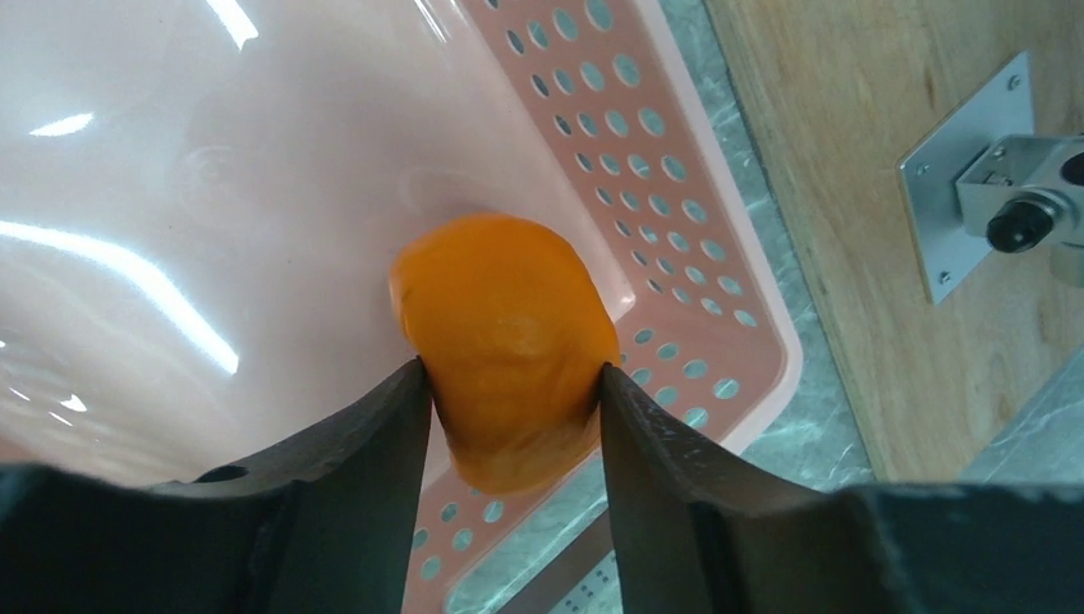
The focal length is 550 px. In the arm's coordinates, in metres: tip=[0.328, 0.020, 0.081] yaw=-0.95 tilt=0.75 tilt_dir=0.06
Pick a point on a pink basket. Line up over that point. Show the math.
Pink basket: pixel (299, 128)
Where the gripper would land: (518, 375)
Gap right in the image ≈ -0.044 m
Gap up in the image ≈ 0.065 m
Image right, in the arm's axes = (cos(yaw), sin(yaw)) = (cos(-0.95), sin(-0.95)) = (0.582, -0.813)
Image up, in the arm's axes = (-sin(yaw), cos(yaw)) = (0.813, 0.582)
Move = gap right × image right + gap up × image up = -0.044 × (0.582, -0.813) + 0.065 × (0.813, 0.582) = (0.027, 0.074) m
New position = tip + move = (0.328, 0.020) + (0.027, 0.074) = (0.355, 0.094) m
Distance to move = √(0.027² + 0.074²) = 0.079 m
Lined up before moving (within 0.02 m)? 0.079 ≥ 0.02, so no
